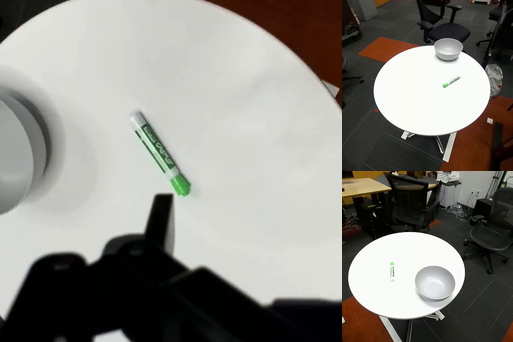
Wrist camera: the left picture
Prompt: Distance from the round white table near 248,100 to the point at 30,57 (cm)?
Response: 28.8 cm

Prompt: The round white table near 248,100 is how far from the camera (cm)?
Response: 47.4 cm

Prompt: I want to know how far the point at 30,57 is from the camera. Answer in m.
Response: 0.546 m

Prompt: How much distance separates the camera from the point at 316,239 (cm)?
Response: 50.2 cm

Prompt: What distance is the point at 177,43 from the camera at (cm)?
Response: 47.8 cm

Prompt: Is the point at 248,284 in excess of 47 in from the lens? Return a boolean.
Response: false

